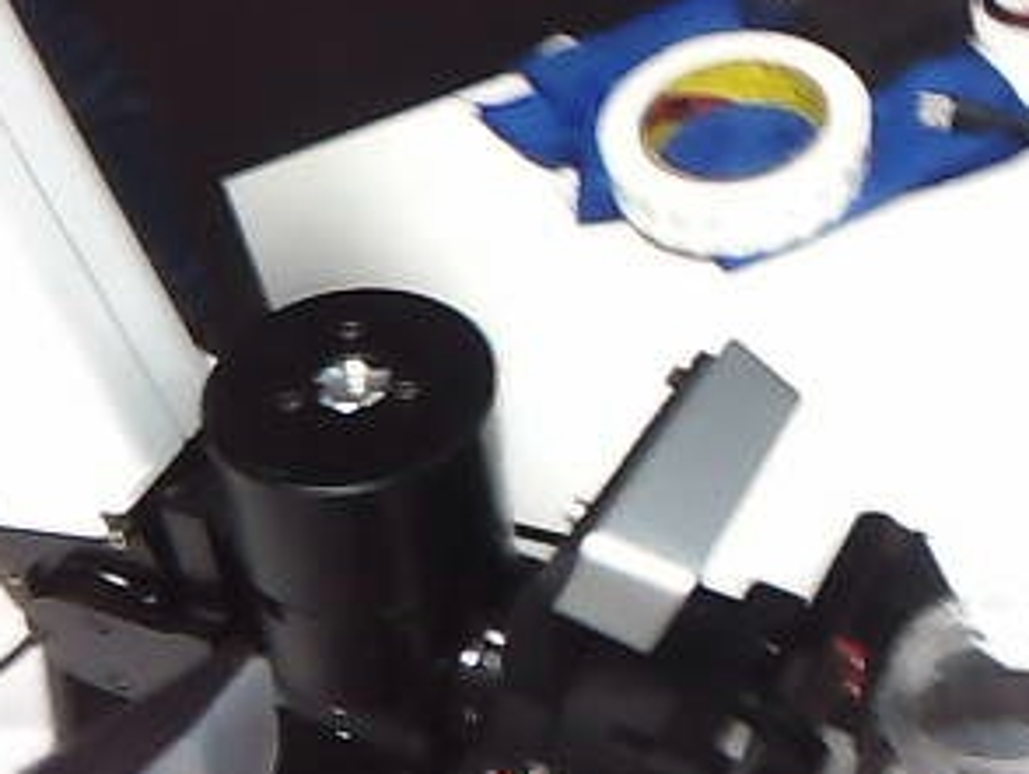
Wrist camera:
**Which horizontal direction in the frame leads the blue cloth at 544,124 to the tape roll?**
Right.

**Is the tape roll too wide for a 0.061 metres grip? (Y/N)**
Y.

